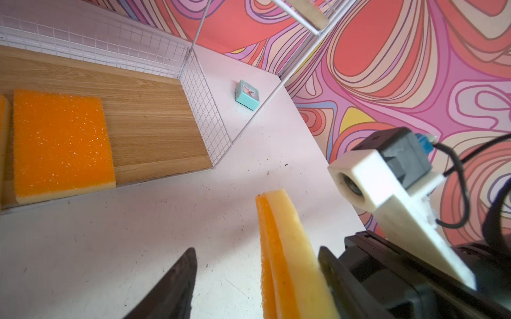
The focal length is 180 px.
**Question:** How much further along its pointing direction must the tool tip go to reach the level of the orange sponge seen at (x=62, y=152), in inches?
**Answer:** 4.3 inches

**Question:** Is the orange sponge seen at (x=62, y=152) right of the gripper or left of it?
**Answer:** left

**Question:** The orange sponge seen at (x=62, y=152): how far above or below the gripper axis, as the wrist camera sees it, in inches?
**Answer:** up: 0.3 inches

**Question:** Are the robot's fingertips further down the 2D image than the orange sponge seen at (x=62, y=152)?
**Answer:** yes

